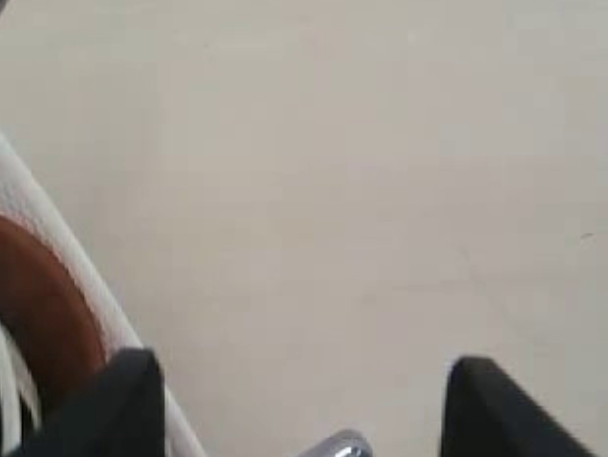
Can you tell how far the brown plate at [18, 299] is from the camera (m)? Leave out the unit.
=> 0.293
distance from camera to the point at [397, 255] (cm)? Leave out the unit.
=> 38.3
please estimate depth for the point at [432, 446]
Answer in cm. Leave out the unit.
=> 34.9
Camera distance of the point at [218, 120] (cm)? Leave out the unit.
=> 40.8
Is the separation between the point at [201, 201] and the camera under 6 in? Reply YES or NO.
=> NO
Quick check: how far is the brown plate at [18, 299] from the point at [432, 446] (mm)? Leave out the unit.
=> 154
